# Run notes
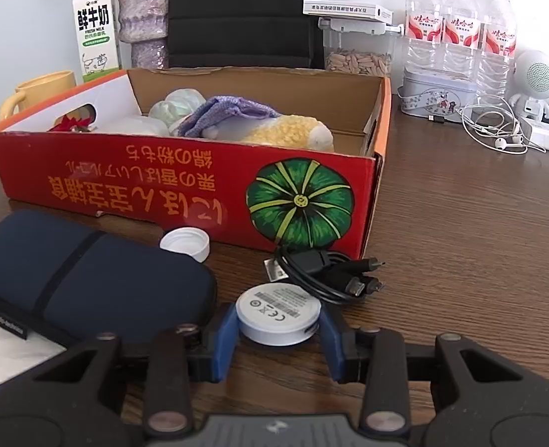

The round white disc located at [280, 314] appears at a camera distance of 0.15 m.
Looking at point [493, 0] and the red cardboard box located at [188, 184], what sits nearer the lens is the red cardboard box located at [188, 184].
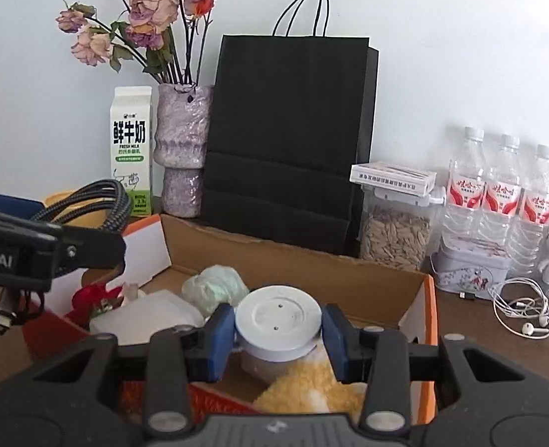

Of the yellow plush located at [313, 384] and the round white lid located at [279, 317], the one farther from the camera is the yellow plush.
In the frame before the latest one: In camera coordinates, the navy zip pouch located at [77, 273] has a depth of 0.15 m.
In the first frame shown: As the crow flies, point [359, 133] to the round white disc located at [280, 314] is 0.29 m.
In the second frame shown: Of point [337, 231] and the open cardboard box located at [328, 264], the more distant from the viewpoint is point [337, 231].
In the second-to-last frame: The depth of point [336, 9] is 0.40 m.
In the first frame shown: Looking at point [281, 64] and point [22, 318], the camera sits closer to point [22, 318].
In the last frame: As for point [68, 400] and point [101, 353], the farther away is point [101, 353].
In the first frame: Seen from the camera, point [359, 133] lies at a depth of 0.39 m.
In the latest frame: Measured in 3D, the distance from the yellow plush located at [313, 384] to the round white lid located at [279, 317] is 0.10 m.
